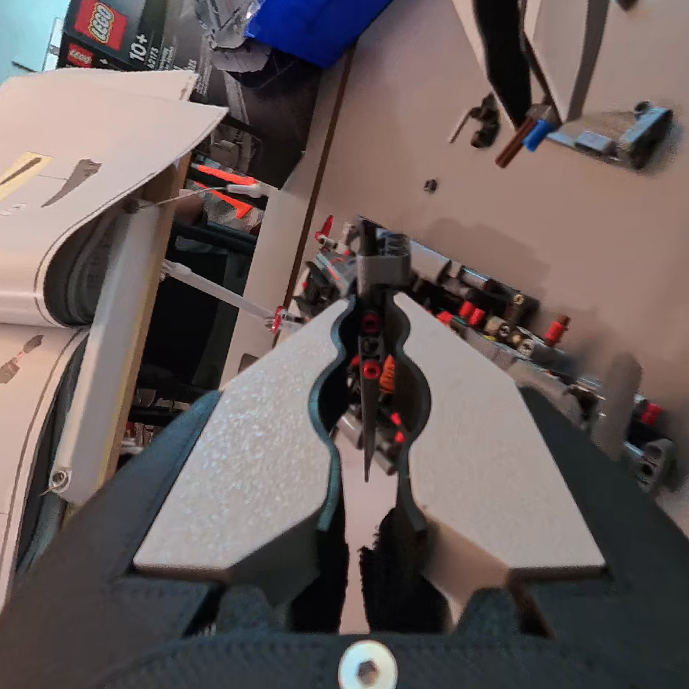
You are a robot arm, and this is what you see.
<question>Point (256, 161) is how far from the camera?
(a) 123.6 cm (b) 59.9 cm</question>
<answer>b</answer>
<question>Need depth of point (193, 49) from the camera.
(a) 218.7 cm (b) 52.6 cm (c) 446.0 cm (d) 107.3 cm</question>
<answer>b</answer>
<question>Is it the case that point (386, 223) lies farther from the camera than point (69, 232)?
(a) No (b) Yes</question>
<answer>b</answer>
<question>Order point (362, 209) and point (398, 445) by distance to the camera: which is closest?
(a) point (362, 209) (b) point (398, 445)</question>
<answer>b</answer>
<question>how far away is point (312, 486) from the camera in this shot
(a) 4.3 cm (b) 1.5 cm (c) 7.5 cm (d) 2.5 cm</question>
<answer>c</answer>
<question>How long would a straight line from point (312, 486) to point (386, 223) be?
(a) 19.9 cm (b) 57.0 cm (c) 33.6 cm</question>
<answer>c</answer>
